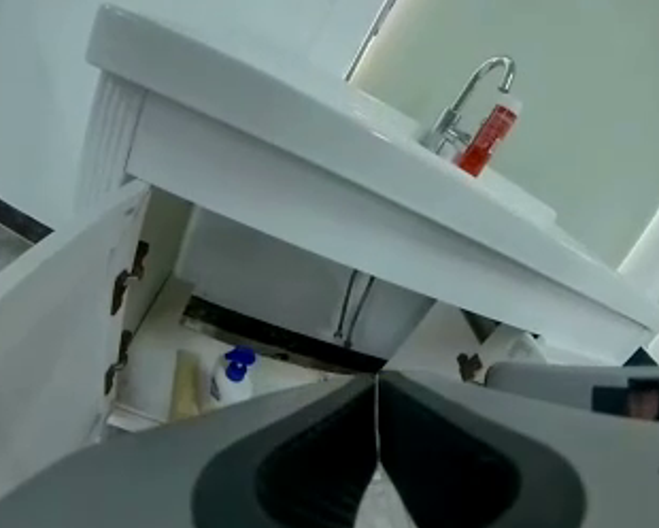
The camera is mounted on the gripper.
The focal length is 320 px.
the surface at 615,262 distance from viewpoint: 47.8 in
the surface at 470,303 compared to the surface at 207,348, nearer: the surface at 470,303
Euclidean distance the surface at 385,350 to the surface at 98,103: 40.9 in
depth to the surface at 98,103: 9.5 in
the surface at 315,71 distance from lens: 25.3 in
Euclidean the surface at 315,71–the surface at 207,348: 26.0 in
camera depth of the surface at 611,169: 36.6 in
